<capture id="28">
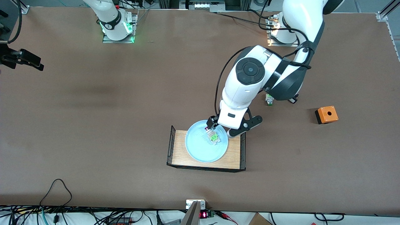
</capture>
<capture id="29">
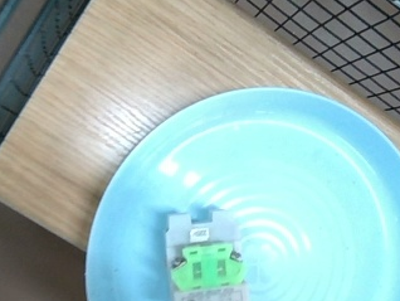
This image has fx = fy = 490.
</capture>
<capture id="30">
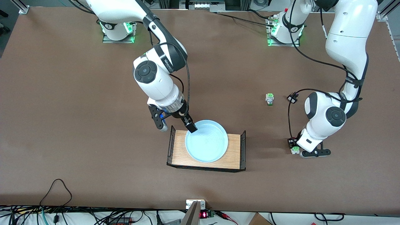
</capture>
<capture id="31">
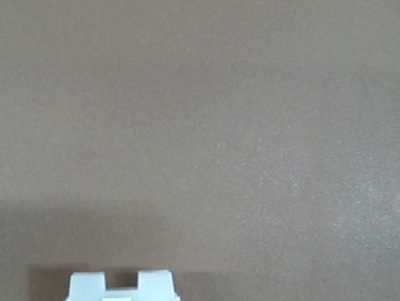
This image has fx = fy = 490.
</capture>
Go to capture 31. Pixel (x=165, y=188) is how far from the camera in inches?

roughly 7.2 inches

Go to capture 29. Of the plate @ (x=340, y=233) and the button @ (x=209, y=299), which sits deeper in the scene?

the plate

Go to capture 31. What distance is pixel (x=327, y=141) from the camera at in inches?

roughly 7.6 inches

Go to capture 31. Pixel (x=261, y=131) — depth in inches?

roughly 7.5 inches

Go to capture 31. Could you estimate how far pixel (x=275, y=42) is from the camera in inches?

roughly 7.7 inches

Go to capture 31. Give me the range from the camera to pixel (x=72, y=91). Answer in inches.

roughly 7.3 inches

